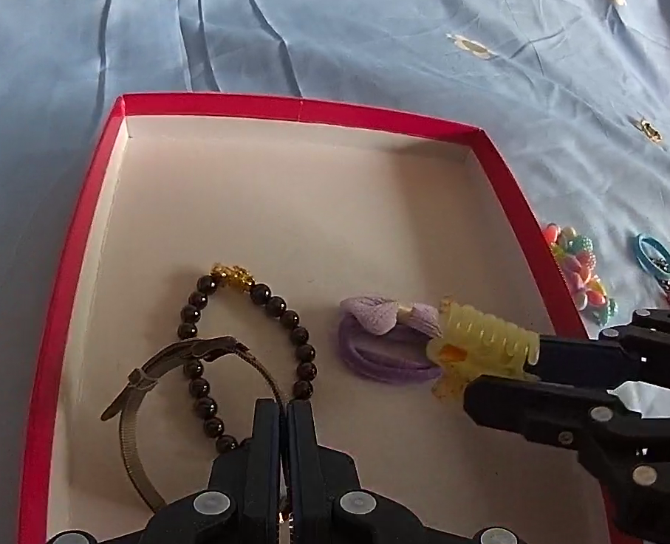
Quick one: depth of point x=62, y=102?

The camera is 259 millimetres from point x=62, y=102.

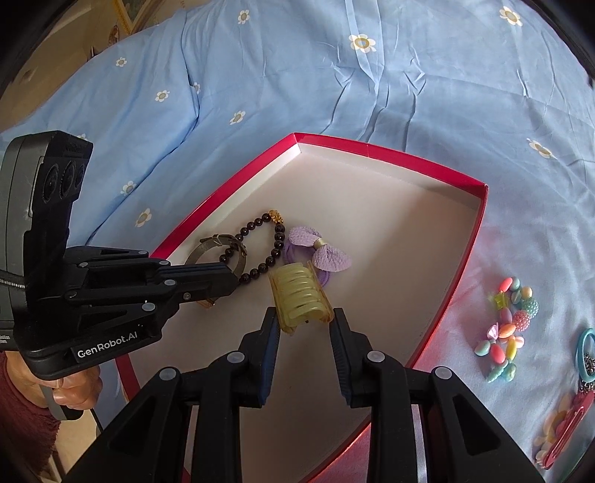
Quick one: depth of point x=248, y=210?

The camera is 218 millimetres from point x=248, y=210.

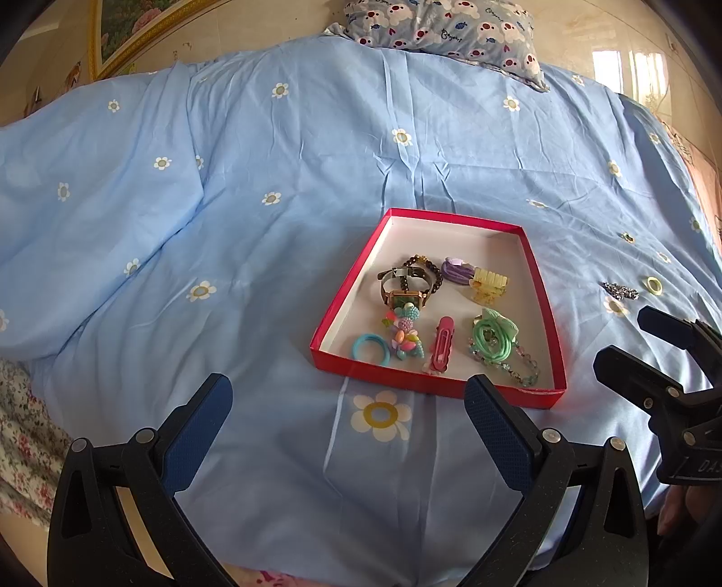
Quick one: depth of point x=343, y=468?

The camera is 172 millimetres from point x=343, y=468.

